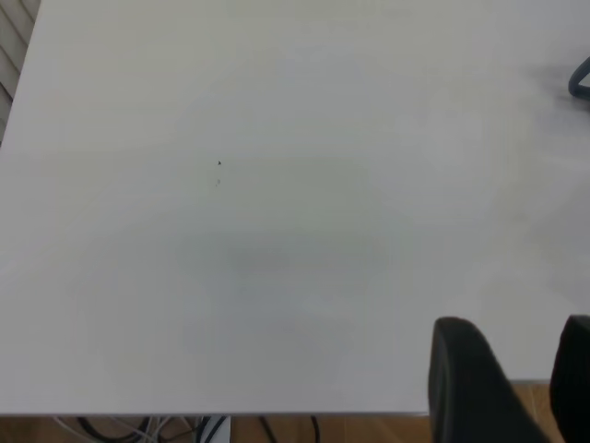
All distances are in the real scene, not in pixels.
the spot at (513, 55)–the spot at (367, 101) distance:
17 cm
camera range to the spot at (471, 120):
57 cm
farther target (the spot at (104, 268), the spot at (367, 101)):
the spot at (367, 101)
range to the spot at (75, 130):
56 cm
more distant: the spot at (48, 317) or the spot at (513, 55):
the spot at (513, 55)
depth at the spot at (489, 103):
58 cm
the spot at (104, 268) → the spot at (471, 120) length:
38 cm
